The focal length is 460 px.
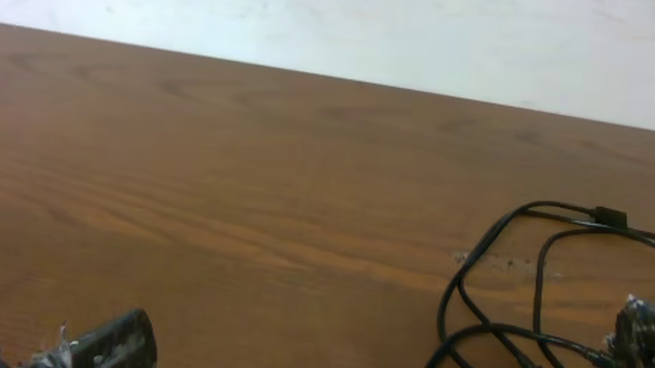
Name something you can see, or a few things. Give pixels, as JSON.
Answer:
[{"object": "black cables", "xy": [604, 215]}]

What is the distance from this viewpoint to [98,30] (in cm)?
67.3

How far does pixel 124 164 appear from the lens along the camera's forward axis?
409 millimetres

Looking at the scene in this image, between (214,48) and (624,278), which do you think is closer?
(624,278)

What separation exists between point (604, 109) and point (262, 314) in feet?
1.641

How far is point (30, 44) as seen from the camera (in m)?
0.613

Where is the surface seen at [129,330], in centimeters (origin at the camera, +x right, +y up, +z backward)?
(-3.9, -2.9, -9.4)

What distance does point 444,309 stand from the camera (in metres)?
0.299

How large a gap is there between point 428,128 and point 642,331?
44.0cm

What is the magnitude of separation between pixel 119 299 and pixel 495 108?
0.462 metres

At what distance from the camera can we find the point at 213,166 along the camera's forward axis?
0.418 metres

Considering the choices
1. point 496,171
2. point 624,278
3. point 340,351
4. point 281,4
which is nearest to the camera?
point 340,351

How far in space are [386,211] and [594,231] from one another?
0.181m

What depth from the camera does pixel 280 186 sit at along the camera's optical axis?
0.398 meters

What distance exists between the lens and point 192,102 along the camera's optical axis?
510 mm

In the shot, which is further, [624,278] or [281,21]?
[281,21]

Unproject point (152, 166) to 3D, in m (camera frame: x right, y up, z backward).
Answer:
(-0.149, 0.015, -0.412)

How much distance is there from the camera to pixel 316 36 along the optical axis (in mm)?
596
